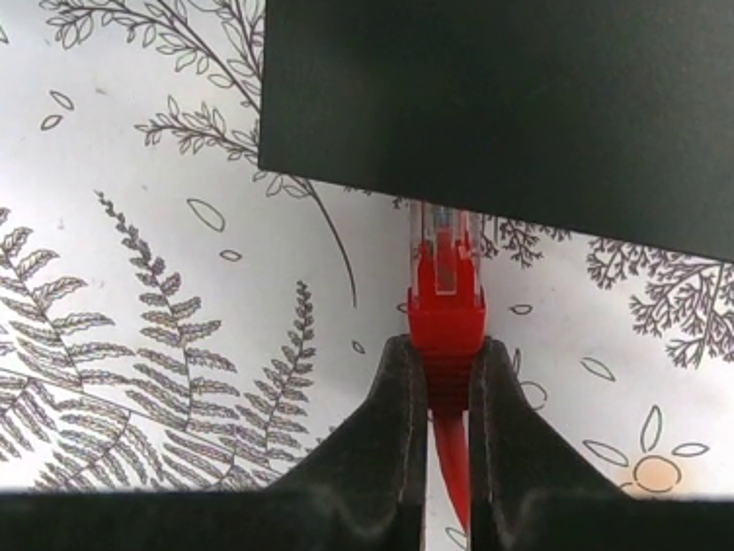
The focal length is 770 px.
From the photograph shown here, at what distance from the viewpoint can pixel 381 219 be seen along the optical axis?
14.4cm

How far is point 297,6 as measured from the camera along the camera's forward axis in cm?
10.4

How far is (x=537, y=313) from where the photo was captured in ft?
0.47

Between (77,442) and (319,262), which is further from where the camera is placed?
(77,442)

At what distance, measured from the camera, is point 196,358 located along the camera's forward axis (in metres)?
0.17

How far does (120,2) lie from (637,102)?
9.3 cm

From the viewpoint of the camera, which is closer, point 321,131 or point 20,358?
point 321,131

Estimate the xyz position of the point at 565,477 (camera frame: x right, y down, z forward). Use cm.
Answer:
(2.1, 2.2, 8.1)

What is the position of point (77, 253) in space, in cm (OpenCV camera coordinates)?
(-5.9, -0.5, 16.5)

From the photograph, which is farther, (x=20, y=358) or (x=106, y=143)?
(x=20, y=358)

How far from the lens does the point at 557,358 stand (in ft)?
0.48

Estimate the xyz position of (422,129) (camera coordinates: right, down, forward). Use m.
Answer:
(0.008, -0.020, 0.105)

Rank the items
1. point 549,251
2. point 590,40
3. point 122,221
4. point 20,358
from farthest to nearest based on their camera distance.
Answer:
point 20,358, point 122,221, point 549,251, point 590,40

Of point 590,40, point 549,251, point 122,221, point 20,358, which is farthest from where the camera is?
point 20,358

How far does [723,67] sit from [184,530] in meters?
0.09

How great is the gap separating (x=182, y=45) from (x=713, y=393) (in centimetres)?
11.8

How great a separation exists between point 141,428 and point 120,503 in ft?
0.50

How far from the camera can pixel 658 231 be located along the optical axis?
4.02 inches

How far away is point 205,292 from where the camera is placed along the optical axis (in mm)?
161

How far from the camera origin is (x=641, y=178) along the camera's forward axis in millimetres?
100

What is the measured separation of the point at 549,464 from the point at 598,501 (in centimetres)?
5.3

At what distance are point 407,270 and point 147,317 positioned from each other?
5.8cm

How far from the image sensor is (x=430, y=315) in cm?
13.3
